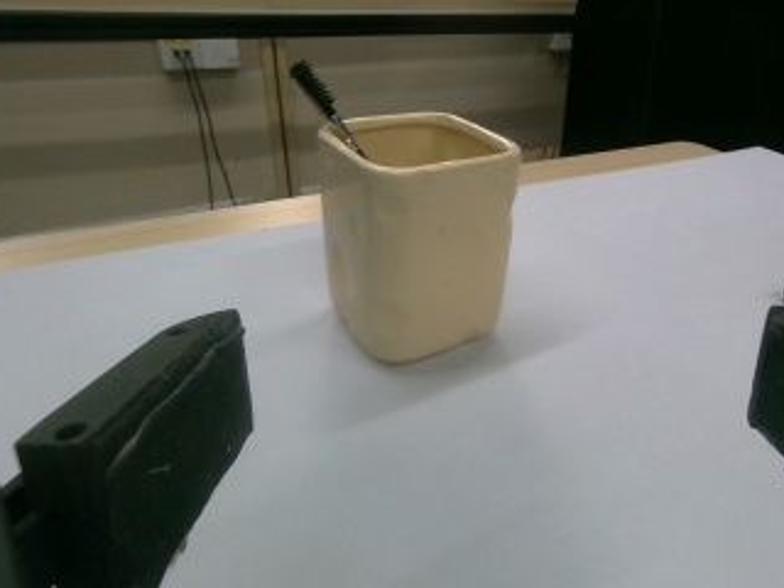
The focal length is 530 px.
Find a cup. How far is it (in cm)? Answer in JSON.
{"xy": [417, 233], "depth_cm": 23.4}
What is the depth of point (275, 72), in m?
1.33
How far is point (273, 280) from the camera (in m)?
0.34
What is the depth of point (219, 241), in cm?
38.2
